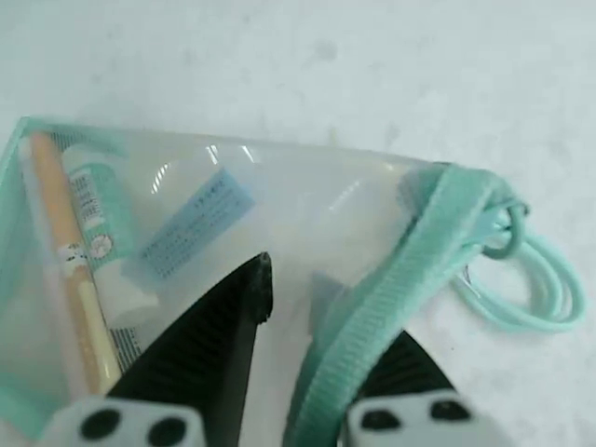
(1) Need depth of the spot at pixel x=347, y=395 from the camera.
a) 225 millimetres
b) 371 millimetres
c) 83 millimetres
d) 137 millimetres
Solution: c
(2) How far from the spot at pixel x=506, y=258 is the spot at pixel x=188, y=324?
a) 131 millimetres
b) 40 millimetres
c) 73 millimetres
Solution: a
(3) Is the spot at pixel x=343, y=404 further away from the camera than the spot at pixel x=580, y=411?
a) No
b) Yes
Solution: a
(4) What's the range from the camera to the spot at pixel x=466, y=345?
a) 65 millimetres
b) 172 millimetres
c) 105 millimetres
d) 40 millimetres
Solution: b
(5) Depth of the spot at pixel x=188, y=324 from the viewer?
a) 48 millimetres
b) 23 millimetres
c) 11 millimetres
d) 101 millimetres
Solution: d
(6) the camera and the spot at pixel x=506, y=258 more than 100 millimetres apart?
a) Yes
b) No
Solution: a
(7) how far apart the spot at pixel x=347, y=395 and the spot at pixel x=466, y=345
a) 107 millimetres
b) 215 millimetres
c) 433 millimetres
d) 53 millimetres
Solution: a
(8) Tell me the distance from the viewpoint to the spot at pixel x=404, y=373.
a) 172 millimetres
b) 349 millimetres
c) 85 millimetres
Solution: c
